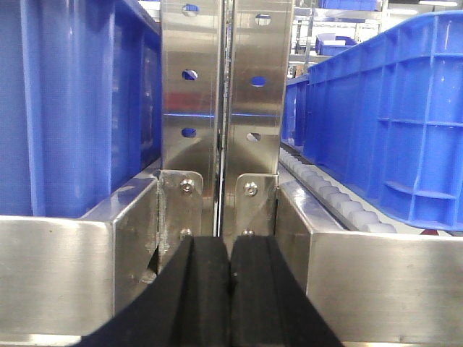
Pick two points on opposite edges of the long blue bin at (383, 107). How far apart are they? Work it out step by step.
True span: about 16.0 cm
Endpoints: (383, 33), (383, 210)
Apparent span = 210 - 33 = 177 px
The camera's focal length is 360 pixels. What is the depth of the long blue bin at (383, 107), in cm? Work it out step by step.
Distance from the camera = focal length * true span / apparent span = 360 * 16.0 / 177 = 32.5 cm
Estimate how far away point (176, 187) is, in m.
0.286
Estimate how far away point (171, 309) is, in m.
0.073
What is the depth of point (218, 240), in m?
0.106
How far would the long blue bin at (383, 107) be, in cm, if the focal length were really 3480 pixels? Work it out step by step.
Distance from the camera = focal length * true span / apparent span = 3480 * 16.0 / 177 = 314.6 cm
